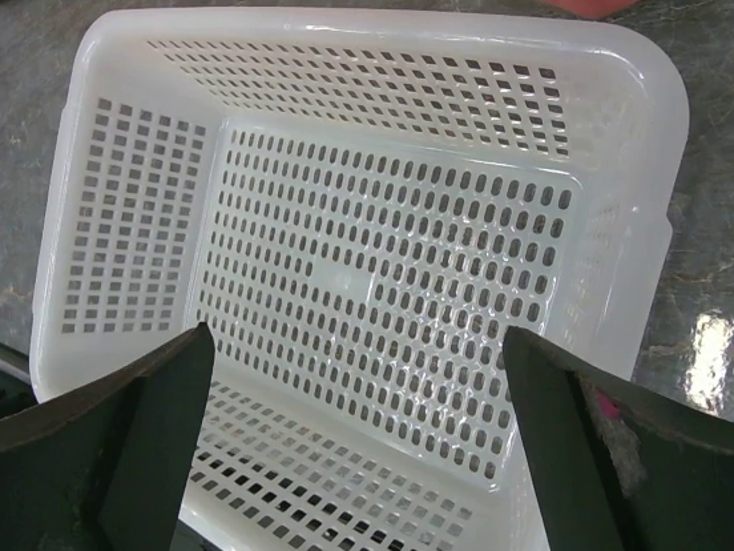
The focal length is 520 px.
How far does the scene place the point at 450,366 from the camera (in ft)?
1.030

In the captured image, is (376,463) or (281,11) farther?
(376,463)

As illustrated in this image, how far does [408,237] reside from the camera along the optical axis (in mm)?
322

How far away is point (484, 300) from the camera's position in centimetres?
30.3

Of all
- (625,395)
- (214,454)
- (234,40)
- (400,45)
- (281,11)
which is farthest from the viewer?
(214,454)

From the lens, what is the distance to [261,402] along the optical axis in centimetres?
36.9

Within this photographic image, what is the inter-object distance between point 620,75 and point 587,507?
0.145m

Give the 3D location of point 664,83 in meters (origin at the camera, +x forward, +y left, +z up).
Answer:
(0.168, -0.097, 0.063)

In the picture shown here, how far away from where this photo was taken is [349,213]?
0.344 m

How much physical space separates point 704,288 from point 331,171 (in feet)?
0.740

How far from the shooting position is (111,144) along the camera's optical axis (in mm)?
346

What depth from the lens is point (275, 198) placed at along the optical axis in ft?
1.226

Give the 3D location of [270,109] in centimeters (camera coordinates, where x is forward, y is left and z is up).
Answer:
(35.5, 6.6, 11.4)

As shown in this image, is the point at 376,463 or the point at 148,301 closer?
the point at 376,463

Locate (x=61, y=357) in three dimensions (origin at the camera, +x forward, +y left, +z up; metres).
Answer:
(0.357, 0.211, -0.057)

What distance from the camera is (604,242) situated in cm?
19.5

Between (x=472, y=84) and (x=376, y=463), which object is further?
(x=376, y=463)

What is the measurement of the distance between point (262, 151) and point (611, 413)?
1.101 ft

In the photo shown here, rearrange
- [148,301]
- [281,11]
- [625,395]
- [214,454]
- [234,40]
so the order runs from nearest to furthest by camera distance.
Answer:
[625,395] → [281,11] → [234,40] → [214,454] → [148,301]

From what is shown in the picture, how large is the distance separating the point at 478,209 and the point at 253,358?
0.647 ft

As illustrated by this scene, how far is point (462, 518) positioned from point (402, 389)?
79mm

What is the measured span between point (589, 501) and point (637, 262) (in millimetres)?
103

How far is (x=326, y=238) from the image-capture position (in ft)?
1.156
